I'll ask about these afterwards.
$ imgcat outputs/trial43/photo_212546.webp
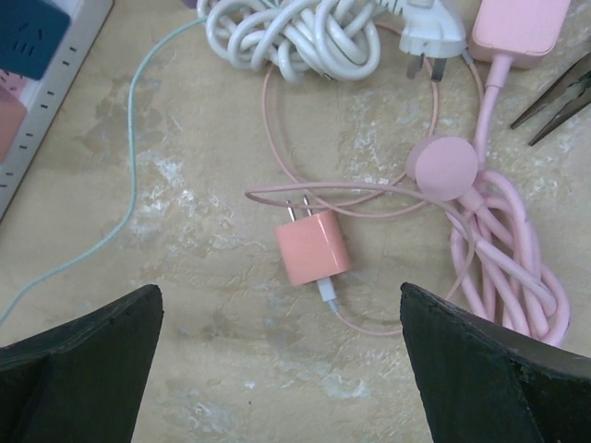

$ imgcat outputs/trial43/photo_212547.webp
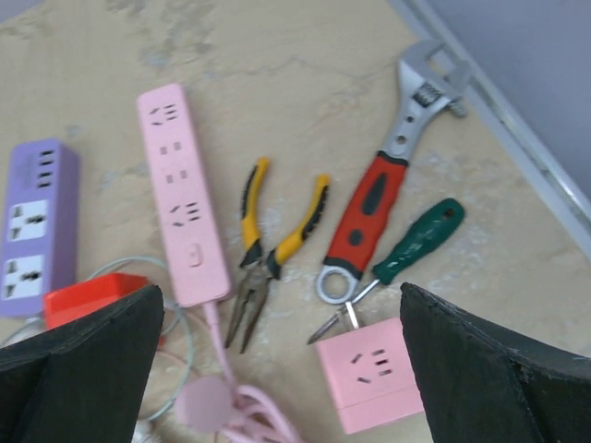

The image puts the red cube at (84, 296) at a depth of 11.0 inches.
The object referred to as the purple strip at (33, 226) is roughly 6.2 inches long.
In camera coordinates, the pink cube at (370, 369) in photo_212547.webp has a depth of 9.9 inches.
